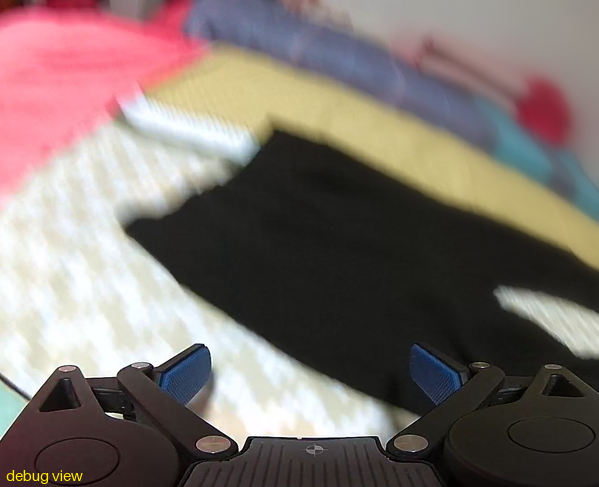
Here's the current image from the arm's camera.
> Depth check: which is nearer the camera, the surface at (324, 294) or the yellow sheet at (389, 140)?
The surface at (324, 294), by the look of it.
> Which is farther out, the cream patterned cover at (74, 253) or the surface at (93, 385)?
It would be the cream patterned cover at (74, 253).
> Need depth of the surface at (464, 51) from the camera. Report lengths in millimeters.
Maybe 1081 mm.
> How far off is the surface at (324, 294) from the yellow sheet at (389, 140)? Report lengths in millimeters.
About 327 mm.
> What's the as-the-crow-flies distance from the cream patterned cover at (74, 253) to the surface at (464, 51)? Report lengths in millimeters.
Best guess: 1440 mm.
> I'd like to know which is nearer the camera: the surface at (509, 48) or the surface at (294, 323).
I'd say the surface at (294, 323).
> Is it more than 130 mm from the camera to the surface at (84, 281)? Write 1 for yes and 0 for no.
1
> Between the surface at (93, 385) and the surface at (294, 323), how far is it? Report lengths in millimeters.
The distance is about 132 mm.
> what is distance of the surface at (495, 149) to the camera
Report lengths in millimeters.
I'd say 934 mm.
